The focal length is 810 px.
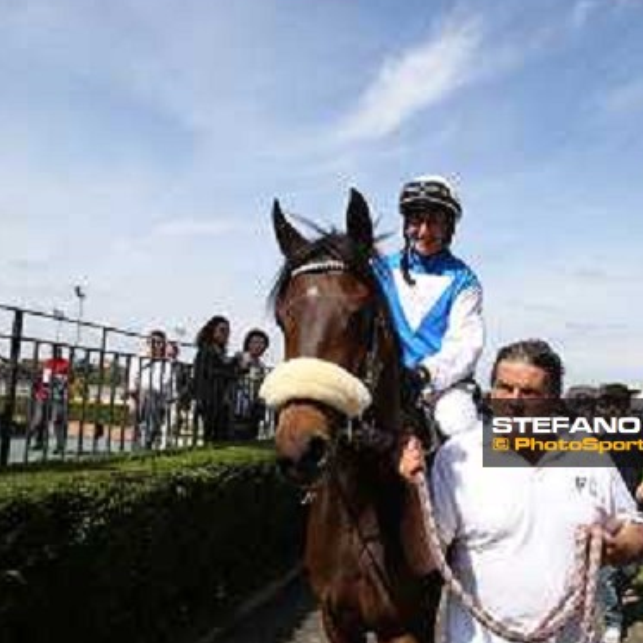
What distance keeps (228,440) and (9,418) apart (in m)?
4.28

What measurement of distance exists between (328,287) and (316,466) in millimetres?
834

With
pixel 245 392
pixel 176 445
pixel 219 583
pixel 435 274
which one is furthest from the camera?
pixel 245 392

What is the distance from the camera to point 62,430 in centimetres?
728

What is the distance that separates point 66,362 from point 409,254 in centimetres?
380

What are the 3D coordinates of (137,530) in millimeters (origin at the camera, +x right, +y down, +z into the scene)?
(-1169, 1328, 5207)

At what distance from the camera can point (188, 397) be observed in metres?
9.07

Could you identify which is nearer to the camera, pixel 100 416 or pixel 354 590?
pixel 354 590

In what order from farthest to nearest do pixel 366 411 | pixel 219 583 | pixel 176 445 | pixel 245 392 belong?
pixel 245 392
pixel 176 445
pixel 219 583
pixel 366 411

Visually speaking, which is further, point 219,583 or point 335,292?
point 219,583

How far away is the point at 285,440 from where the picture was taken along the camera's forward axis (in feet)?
8.92

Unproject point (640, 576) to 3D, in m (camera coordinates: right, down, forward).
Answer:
(3.80, 3.04, 9.33)

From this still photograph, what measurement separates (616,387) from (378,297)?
11.8 feet

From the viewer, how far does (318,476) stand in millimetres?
2758

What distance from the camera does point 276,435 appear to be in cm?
279

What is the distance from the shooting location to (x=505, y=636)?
252 cm

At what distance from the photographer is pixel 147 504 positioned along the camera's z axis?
5.32m

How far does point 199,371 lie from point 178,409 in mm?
491

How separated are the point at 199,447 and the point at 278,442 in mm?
5964

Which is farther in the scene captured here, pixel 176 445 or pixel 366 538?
pixel 176 445

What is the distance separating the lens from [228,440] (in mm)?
9777

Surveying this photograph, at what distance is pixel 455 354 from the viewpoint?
3.87m

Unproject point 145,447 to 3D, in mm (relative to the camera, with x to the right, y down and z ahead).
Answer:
(-1852, 1332, 8656)
